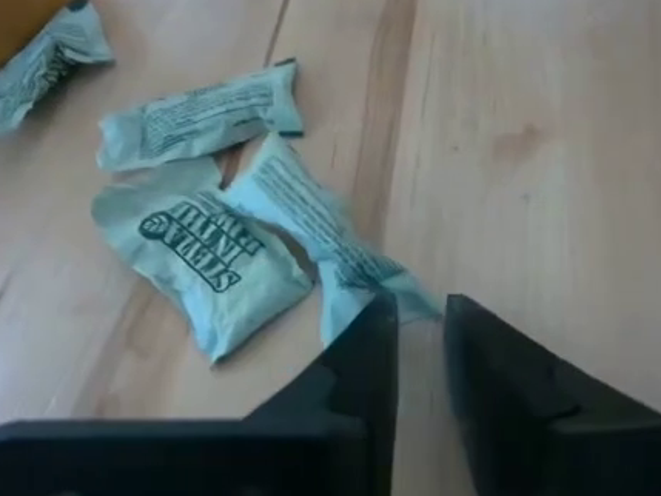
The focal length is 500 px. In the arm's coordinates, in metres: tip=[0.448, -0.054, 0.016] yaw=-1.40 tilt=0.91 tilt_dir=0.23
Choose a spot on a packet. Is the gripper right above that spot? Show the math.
Packet: at (193, 124)
Where the gripper would land: (423, 316)
Offset right in the image ≈ -0.059 m
Offset up in the image ≈ 0.055 m
Image right, in the arm's axes = (cos(yaw), sin(yaw)) = (cos(-1.40), sin(-1.40)) = (0.170, -0.985)
Image up, in the arm's axes = (-sin(yaw), cos(yaw)) = (0.985, 0.170)
Move = offset right · image right + offset up · image up = -0.059 · (0.170, -0.985) + 0.055 · (0.985, 0.170) = (0.044, 0.067) m
Target = tip + move = (0.448, -0.054) + (0.044, 0.067) = (0.492, 0.013) m
Length of the move = √(0.044² + 0.067²) = 0.080 m
Lined up (within 0.02 m)? 0.080 ≥ 0.02, so no
